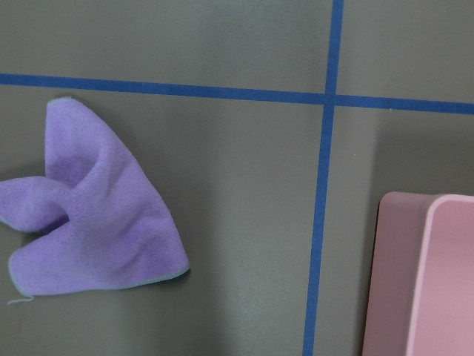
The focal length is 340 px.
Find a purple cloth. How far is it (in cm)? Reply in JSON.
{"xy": [115, 240], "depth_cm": 28.8}
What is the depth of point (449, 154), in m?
0.317
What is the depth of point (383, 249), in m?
0.299
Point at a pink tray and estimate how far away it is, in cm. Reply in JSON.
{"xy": [426, 318], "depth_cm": 32.5}
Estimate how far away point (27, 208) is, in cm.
28.6
